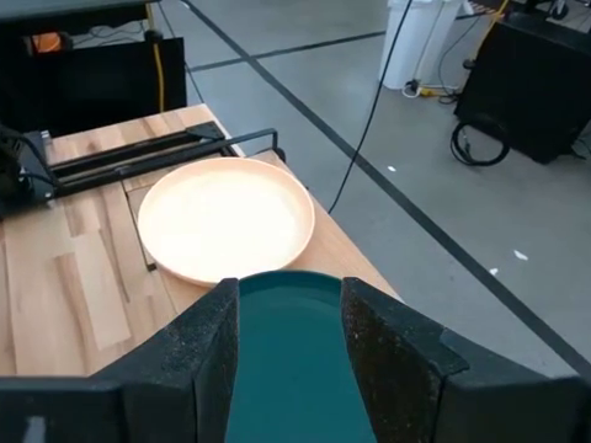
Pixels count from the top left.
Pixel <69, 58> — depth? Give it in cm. about 113.8 cm
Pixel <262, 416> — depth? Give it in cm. about 30.0 cm
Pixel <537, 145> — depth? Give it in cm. about 238.7 cm
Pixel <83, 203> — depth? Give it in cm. about 64.3 cm
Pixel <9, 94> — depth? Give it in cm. about 99.7 cm
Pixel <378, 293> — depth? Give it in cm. about 9.7 cm
